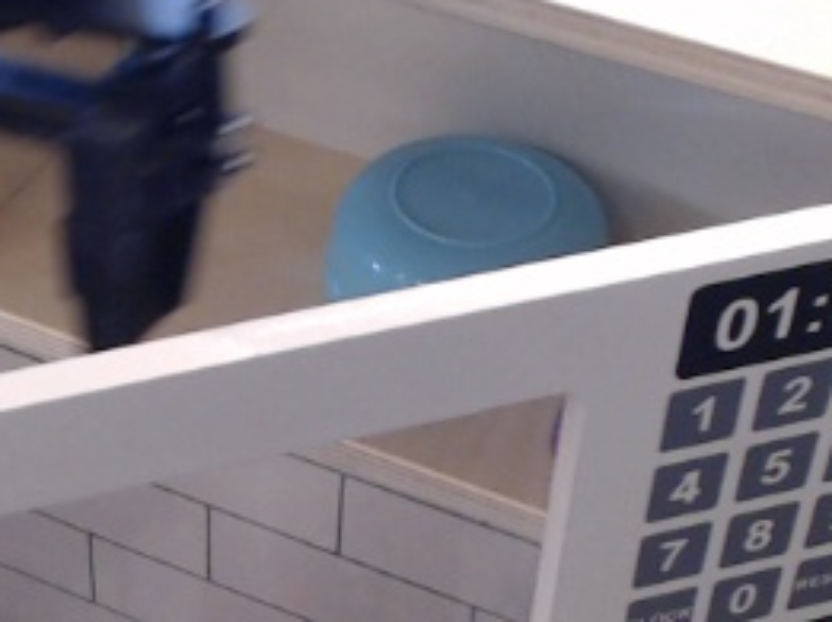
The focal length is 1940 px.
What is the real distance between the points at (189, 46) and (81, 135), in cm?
2.3
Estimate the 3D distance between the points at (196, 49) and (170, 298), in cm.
6.2
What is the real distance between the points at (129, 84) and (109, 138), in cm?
1.0
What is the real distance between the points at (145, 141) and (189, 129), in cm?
0.8
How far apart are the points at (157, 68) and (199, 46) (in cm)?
1.5
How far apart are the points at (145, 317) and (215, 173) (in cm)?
4.1
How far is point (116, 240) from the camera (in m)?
0.322
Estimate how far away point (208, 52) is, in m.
0.305
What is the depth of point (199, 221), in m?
0.342
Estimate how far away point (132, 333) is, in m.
0.338
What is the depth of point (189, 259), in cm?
34.8
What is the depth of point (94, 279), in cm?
33.1
